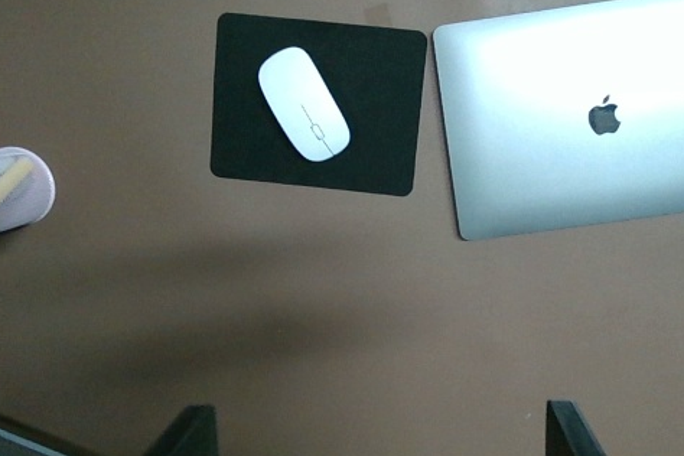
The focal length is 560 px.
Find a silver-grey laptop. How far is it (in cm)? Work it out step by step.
Pixel: (599, 111)
Opposite edges: (591, 5), (620, 218)
Size in pixels = √((620 - 591)² + (218 - 5)²) = 215 px
Actual size ≈ 20.7 cm
Distance from the camera = focal length · actual size / size in pixels = 560 · 20.7 / 215 = 53.9 cm
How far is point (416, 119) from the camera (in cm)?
54.9
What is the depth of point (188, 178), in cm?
56.6
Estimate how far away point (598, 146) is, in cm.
54.2
